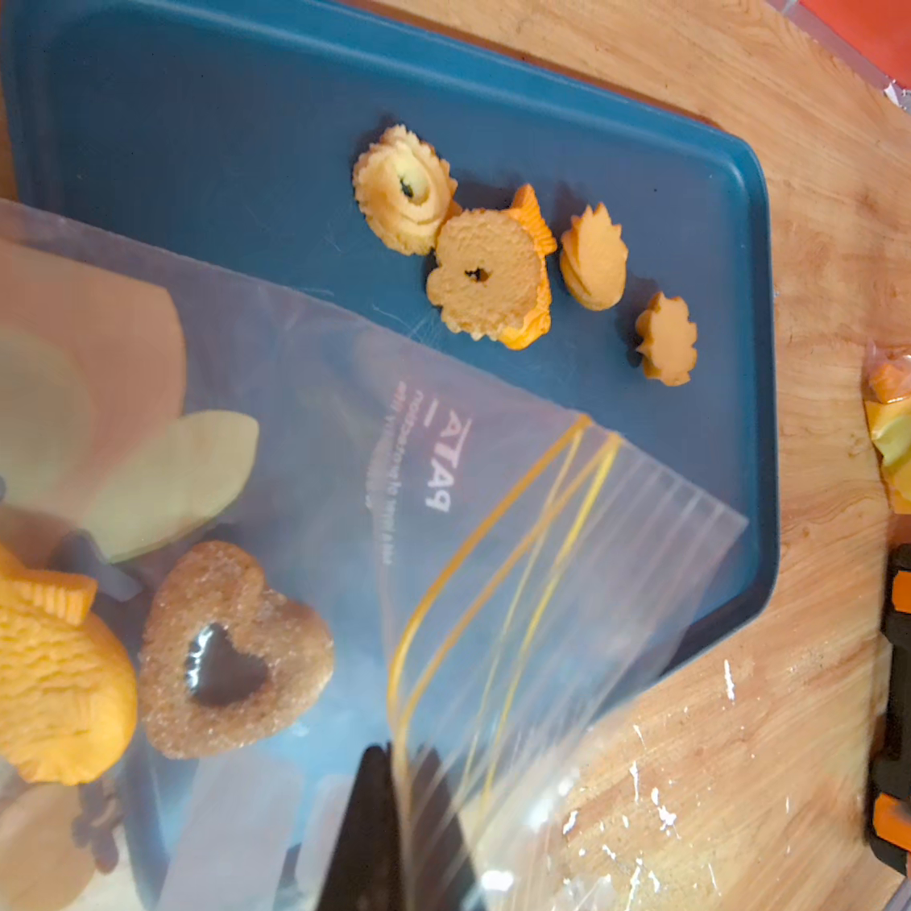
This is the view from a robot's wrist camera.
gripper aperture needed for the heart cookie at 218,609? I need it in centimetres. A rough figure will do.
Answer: 5 cm
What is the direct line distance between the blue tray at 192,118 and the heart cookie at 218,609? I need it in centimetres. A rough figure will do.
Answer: 13 cm
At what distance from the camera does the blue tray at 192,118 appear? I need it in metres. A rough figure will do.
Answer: 0.16 m
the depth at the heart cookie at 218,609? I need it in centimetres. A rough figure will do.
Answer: 16 cm
